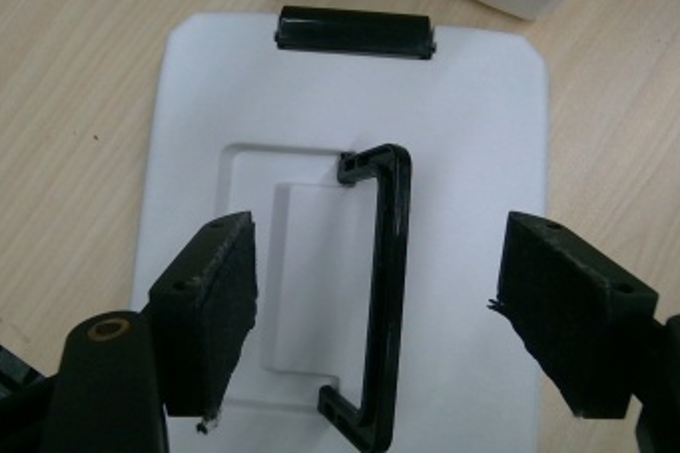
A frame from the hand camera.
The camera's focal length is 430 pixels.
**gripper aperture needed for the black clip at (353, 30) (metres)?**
0.019 metres

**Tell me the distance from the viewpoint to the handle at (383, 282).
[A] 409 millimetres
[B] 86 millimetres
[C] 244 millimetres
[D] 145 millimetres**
D

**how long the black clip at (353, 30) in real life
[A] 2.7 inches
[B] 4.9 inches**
A

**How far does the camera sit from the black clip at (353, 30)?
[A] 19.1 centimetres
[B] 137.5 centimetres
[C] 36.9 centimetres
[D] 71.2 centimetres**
A

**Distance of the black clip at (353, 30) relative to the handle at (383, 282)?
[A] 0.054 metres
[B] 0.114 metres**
B

